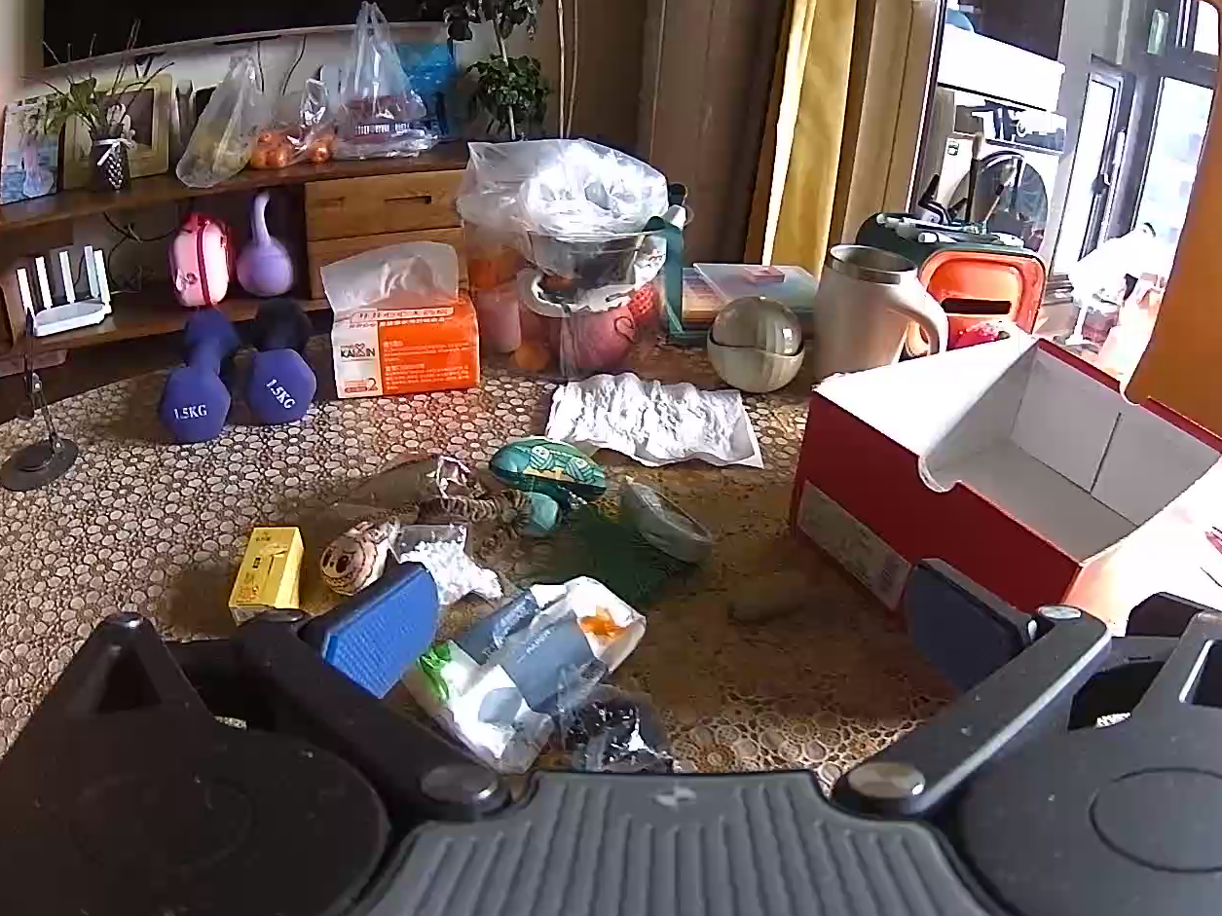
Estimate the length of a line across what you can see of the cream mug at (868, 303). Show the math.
Physical span ≈ 10.6 cm
Endpoints: (814, 314), (926, 293)
Span in pixels = √((926 - 814)² + (314 - 293)²) = 114 px
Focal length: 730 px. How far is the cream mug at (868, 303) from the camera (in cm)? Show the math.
Depth = focal length · physical span / span in pixels = 730 · 10.6 / 114 = 67.9 cm
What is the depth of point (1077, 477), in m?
0.56
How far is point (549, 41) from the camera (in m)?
1.74
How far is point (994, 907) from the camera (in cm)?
4.1
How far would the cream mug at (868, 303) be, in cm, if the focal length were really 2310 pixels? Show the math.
Depth = focal length · physical span / span in pixels = 2310 · 10.6 / 114 = 214.8 cm
